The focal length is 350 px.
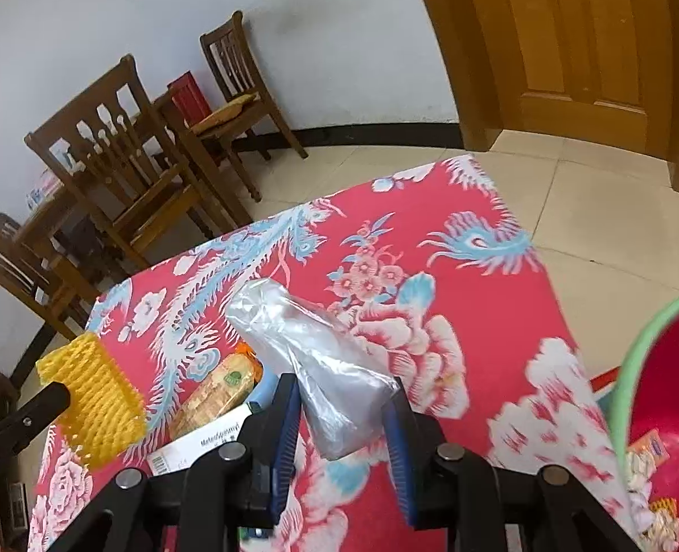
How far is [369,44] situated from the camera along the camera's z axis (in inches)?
48.22

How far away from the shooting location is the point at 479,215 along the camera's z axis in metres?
0.28

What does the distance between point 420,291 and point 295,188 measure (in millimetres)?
1523

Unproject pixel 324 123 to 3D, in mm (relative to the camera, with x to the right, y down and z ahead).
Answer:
(-79, -815, 1745)

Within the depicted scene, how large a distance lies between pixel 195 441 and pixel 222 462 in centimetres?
14.3

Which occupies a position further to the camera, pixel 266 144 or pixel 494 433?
pixel 266 144

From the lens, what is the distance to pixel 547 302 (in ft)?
0.66

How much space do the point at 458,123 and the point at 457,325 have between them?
132.4 cm

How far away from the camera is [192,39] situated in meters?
1.66

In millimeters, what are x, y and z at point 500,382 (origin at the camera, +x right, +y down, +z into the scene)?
(93, 60, 180)

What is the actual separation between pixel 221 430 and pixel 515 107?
1.55m

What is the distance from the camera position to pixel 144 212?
42.36 inches

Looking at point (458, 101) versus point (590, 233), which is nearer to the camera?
point (590, 233)

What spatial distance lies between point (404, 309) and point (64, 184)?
1093 mm

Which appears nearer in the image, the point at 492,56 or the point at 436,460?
the point at 436,460

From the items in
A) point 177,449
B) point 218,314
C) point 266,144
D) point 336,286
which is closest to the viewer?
point 177,449

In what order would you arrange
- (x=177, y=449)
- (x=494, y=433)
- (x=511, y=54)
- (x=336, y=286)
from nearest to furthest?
(x=494, y=433)
(x=177, y=449)
(x=336, y=286)
(x=511, y=54)

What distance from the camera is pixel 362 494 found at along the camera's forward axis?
0.543 feet

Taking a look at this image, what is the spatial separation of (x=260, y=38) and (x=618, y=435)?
1.95m

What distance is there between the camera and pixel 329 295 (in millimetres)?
281

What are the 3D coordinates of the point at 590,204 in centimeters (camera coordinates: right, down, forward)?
(81.3, -24.6, 90.9)

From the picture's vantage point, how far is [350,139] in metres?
1.73

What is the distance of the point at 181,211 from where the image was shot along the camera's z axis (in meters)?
1.14
